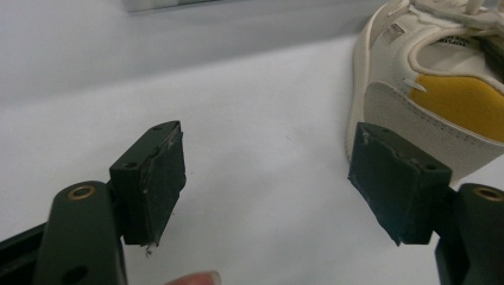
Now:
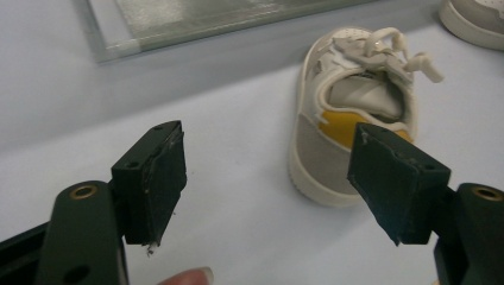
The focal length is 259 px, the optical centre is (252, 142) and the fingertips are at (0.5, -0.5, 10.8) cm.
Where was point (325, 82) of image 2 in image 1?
[414, 43]
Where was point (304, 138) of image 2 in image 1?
[382, 110]
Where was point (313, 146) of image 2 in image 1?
[395, 120]
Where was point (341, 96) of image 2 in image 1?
[429, 64]
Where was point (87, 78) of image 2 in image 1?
[117, 28]
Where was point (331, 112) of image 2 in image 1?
[432, 76]
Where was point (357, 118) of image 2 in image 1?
[475, 82]
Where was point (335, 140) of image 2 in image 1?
[433, 112]
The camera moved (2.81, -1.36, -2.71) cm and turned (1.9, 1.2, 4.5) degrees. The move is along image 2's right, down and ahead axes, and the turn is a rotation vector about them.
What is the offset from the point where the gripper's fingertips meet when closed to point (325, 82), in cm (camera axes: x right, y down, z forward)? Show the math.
Match in image 1: (414, 43)
Lens distortion: small
Without the rotation = (414, 43) rotated by (-1.9, -1.2, -4.5) degrees = (397, 42)
Parallax in x = 397 − 325 = 72 px
Pixels from centre = 397 − 252 = 145 px
Depth = (focal length × move right − pixels from centre × move ahead) / parallax = (259 × 2.81 − 145 × (-2.71)) / 72 = (727.79 − (-392.95)) / 72 = 1120.74 / 72 = 15.6 cm
Right of the camera = (x − centre x) × depth / focal length = (325 − 252) × 15.6 / 259 = 4.4 cm
Down from the camera = (y − centre y) × depth / focal length = (82 − 142) × 15.6 / 259 = -3.6 cm
From the fingertips = (right, down, depth) − fingertips = (4.4, -3.6, 15.6) − (0.5, -0.5, 10.8) = (3.9, -3.1, 4.8) cm
Would the fingertips close on that exact spot? no
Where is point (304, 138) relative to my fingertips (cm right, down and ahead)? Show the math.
Match in image 1: (382, 110)
Lens distortion: small
Without the rotation = (382, 110) rotated by (-1.9, -1.2, -4.5) degrees = (372, 109)
Parallax in x = 372 − 304 = 68 px
Pixels from centre = 372 − 252 = 120 px
Depth = (focal length × move right − pixels from centre × move ahead) / parallax = (259 × 2.81 − 120 × (-2.71)) / 68 = (727.79 − (-325.2)) / 68 = 1052.99 / 68 = 15.5 cm
Right of the camera = (x − centre x) × depth / focal length = (304 − 252) × 15.5 / 259 = 3.1 cm
Down from the camera = (y − centre y) × depth / focal length = (138 − 142) × 15.5 / 259 = -0.2 cm
From the fingertips = (right, down, depth) − fingertips = (3.1, -0.2, 15.5) − (0.5, -0.5, 10.8) = (2.6, 0.3, 4.7) cm
Would the fingertips close on that exact spot? no
